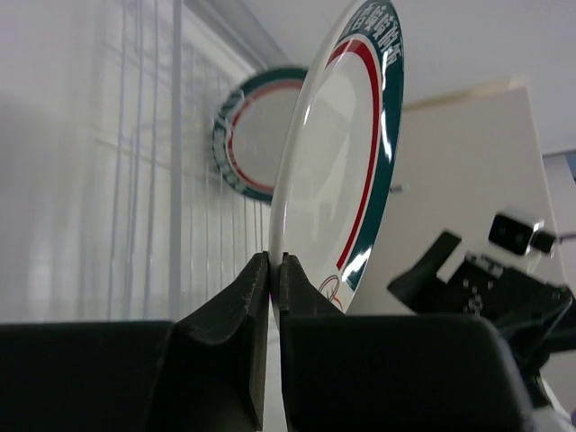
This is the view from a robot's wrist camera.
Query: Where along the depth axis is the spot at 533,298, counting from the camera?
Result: 13.6 inches
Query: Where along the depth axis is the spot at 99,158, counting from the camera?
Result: 13.6 inches
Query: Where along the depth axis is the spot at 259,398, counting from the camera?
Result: 3.7 inches
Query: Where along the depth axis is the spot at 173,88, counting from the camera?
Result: 17.8 inches
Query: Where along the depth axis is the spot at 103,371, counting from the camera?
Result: 1.2 inches
